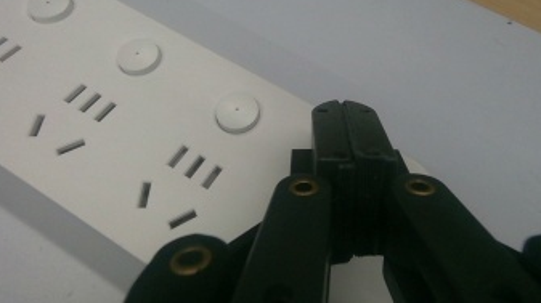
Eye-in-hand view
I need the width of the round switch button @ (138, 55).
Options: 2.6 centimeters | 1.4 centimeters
1.4 centimeters
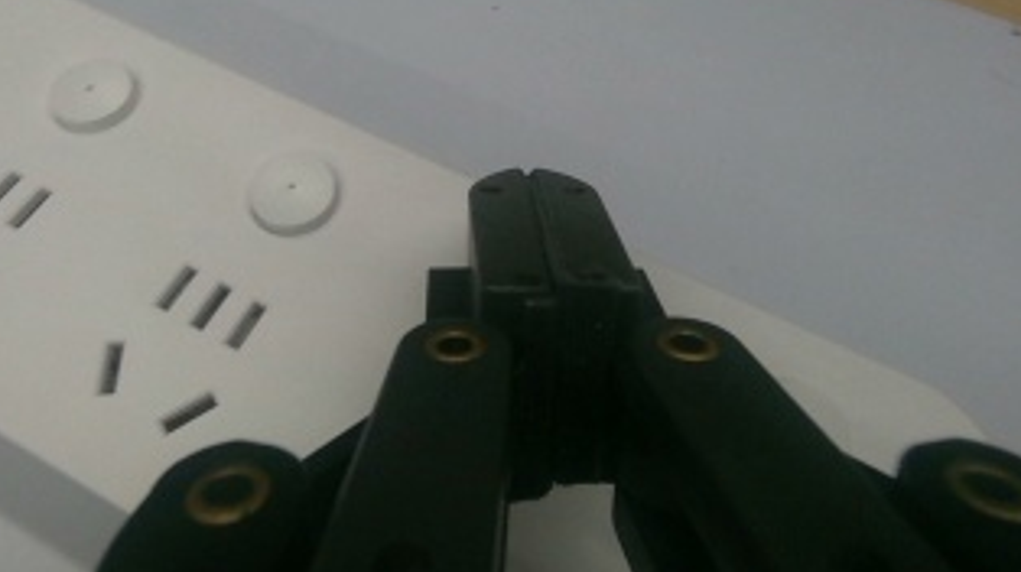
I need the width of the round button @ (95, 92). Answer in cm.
1.5 centimeters
